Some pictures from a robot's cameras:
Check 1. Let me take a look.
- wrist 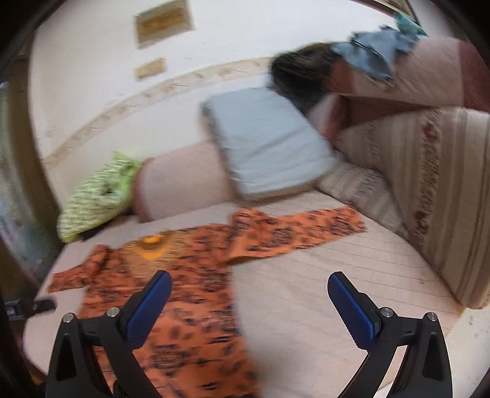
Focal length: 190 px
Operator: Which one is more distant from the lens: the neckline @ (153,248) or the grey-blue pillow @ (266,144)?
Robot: the grey-blue pillow
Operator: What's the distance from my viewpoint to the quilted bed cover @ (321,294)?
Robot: 12.5 inches
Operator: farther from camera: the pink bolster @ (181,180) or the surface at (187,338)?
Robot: the pink bolster @ (181,180)
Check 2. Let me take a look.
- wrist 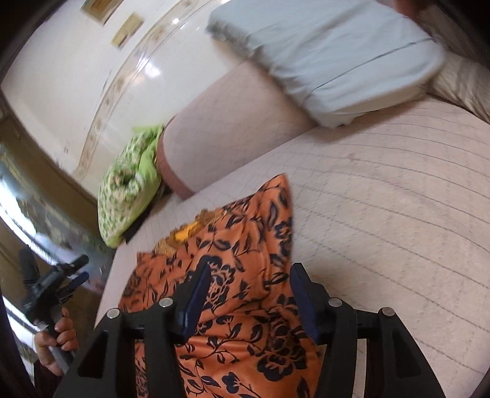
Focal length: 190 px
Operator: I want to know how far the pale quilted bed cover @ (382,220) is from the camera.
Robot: 6.5 inches
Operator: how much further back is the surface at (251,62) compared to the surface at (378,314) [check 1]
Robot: 26.3 inches
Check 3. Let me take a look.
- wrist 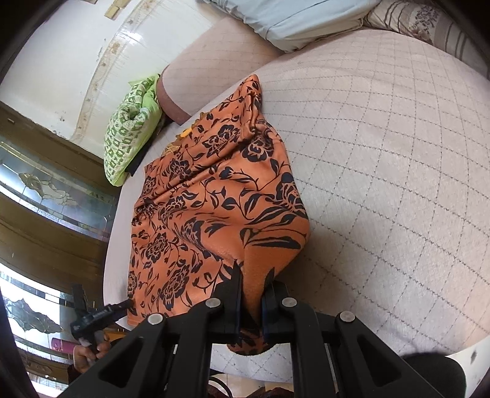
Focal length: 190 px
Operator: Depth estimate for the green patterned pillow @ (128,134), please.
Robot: 22.0 inches
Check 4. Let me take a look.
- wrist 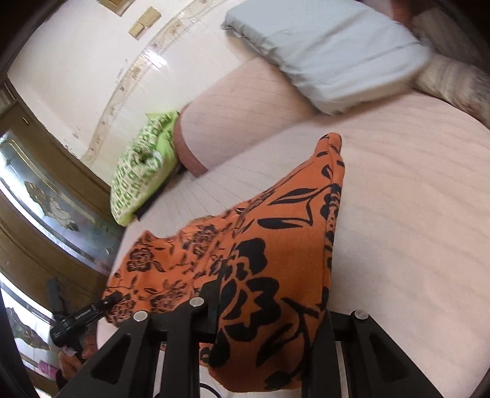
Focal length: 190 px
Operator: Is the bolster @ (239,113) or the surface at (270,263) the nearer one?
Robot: the surface at (270,263)
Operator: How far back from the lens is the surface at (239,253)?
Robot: 3.2 inches
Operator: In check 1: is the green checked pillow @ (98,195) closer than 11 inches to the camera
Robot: no
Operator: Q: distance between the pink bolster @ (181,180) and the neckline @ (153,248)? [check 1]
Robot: 12.2 inches
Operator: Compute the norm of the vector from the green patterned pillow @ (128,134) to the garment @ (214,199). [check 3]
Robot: 22.7 inches
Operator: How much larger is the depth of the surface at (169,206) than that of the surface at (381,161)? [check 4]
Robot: 15.9 inches
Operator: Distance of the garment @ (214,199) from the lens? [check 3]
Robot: 10.3 inches
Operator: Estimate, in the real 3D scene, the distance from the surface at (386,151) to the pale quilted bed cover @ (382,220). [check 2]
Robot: 4.6 inches
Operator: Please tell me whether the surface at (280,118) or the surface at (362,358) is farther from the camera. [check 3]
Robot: the surface at (280,118)
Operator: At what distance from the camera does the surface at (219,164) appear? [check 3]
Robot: 11.9 inches
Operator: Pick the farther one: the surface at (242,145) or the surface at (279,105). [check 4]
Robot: the surface at (242,145)
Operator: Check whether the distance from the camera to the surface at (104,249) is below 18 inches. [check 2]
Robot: no
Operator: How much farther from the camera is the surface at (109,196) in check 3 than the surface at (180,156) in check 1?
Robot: 13.9 inches
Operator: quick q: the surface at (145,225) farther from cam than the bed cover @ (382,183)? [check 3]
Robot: yes
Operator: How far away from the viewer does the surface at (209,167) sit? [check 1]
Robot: 28.1 inches
